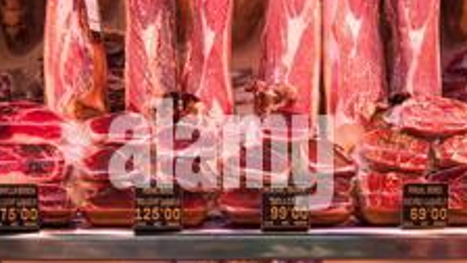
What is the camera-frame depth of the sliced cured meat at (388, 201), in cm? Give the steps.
Edge pixels: (356, 180), (425, 180)
Actual size across the line of sight ≈ 18.7 cm
Size in the image = 425 - 356 = 69 px
Focal length ≈ 960 px
Depth = focal length · actual size / size in the image = 960 · 18.7 / 69 = 260.2 cm
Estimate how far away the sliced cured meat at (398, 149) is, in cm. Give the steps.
Edge pixels: (359, 147), (429, 154)
Actual size across the line of sight ≈ 19.4 cm
Size in the image = √((429 - 359)² + (154 - 147)²) = 70 px
Depth = focal length · actual size / size in the image = 960 · 19.4 / 70 = 266.1 cm
